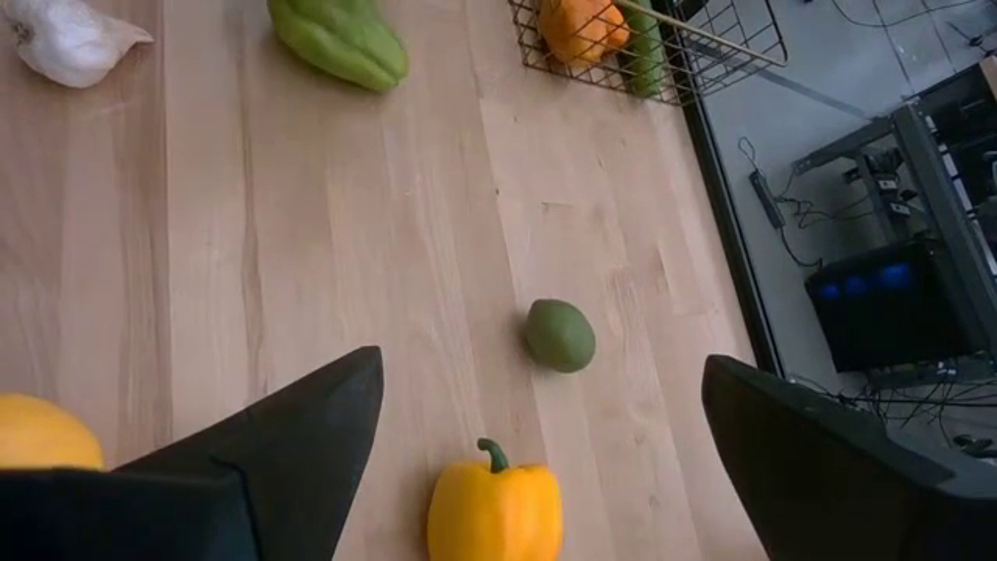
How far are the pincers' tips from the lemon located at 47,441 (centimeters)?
roughly 22.7 centimeters
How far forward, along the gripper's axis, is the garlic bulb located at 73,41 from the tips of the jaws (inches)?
Roughly 7.5 inches.
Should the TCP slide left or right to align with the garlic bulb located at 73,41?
Confirmed: left.
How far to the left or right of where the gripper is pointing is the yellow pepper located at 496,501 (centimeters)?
1.5 centimeters to the left to line up with the yellow pepper located at 496,501.
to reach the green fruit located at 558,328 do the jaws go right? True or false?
True.
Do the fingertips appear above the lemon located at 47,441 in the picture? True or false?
True.
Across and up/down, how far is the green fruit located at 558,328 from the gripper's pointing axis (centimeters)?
To center the green fruit located at 558,328 on the tool axis, the gripper moves 2.9 centimeters to the right and 10.6 centimeters down.
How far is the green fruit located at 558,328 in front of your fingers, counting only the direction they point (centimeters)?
Something like 24.1 centimeters.
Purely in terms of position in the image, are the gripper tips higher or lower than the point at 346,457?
In the image, the gripper tips appear higher than the point at 346,457.
